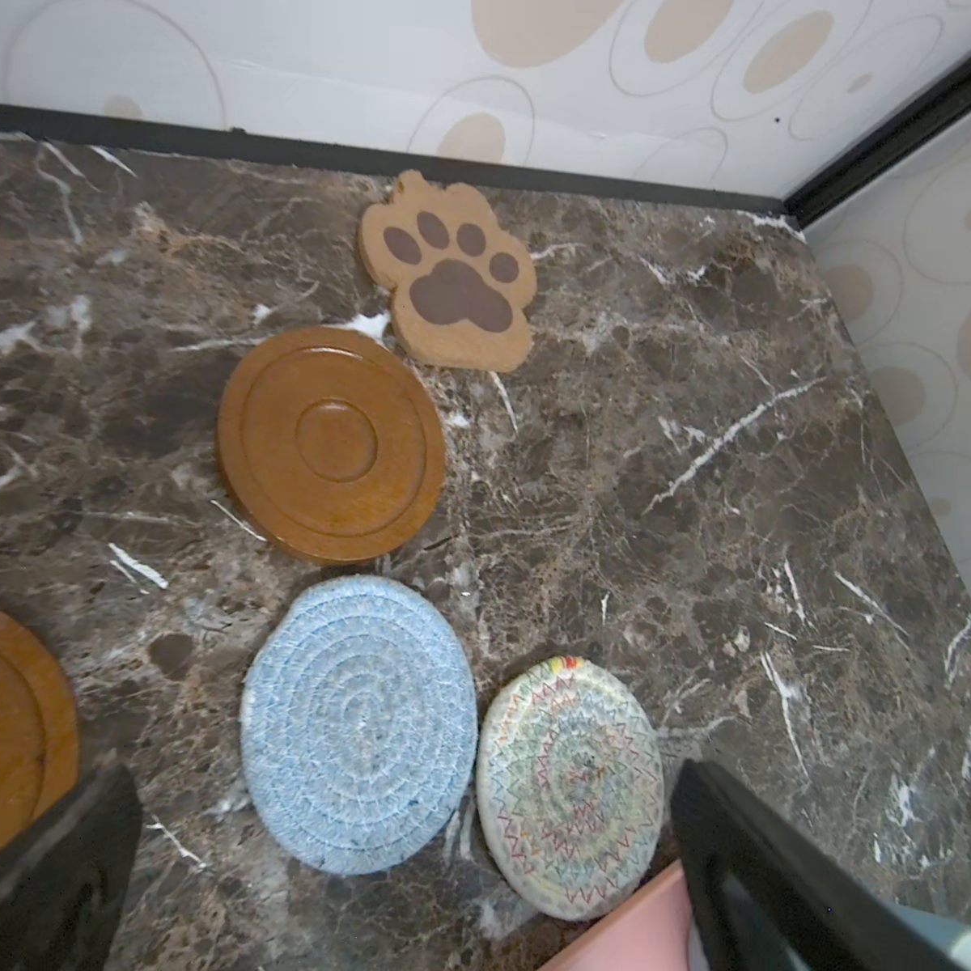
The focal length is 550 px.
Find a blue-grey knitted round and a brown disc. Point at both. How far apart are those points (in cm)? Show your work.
Blue-grey knitted round: at (358, 689), depth ≈ 23.1 cm
Brown disc: at (331, 453), depth ≈ 25.7 cm
Offset in the image plane ≈ 9.6 cm
Depth offset = 25.7 − 23.1 = 2.6 cm
Straight-line distance = √(offset in the image plane² + depth offset²) = √(9.6² + 2.6²) = 9.9 cm
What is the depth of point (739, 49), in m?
0.388
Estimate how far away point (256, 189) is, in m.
0.289
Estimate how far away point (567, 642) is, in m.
0.288
